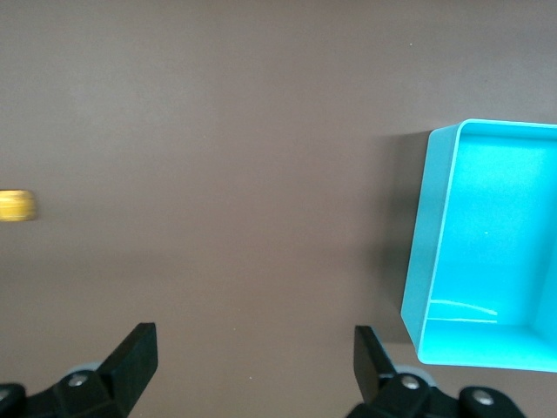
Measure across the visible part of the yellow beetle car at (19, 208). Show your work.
Actual size: about 4.8 cm
Endpoints: (19, 190), (19, 221)
Size in pixels = 221 - 190 = 31 px
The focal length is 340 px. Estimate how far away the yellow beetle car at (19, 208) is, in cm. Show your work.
Distance = focal length * actual size / size in pixels = 340 * 4.8 / 31 = 52.6 cm
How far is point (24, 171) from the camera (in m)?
0.504
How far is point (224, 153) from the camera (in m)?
0.497
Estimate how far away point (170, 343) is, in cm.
56.3
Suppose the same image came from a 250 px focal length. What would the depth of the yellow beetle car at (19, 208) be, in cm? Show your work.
Distance = focal length * actual size / size in pixels = 250 * 4.8 / 31 = 38.7 cm
